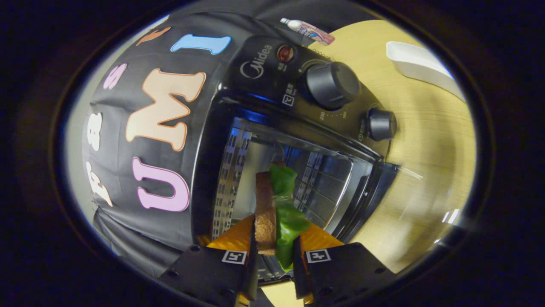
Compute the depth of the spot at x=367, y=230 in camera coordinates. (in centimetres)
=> 12.8
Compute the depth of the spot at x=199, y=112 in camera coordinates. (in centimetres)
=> 44.8
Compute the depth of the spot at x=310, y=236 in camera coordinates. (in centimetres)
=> 8.6
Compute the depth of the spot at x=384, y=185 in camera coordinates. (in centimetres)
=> 11.4
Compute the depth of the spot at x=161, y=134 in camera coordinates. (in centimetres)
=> 39.7
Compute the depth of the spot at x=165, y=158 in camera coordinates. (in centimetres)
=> 42.5
